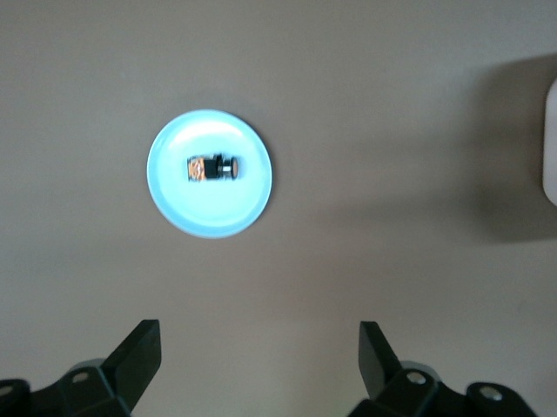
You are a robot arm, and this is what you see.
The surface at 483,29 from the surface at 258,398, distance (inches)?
Roughly 26.5 inches.
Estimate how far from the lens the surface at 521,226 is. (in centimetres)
Depth: 49.8 centimetres.
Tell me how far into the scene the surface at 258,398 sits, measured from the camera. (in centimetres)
Roughly 60.5 centimetres from the viewpoint.
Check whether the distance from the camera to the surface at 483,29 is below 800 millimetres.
Yes.
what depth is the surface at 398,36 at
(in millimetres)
I'd estimate 445 millimetres.
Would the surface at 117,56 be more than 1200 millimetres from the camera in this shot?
No.
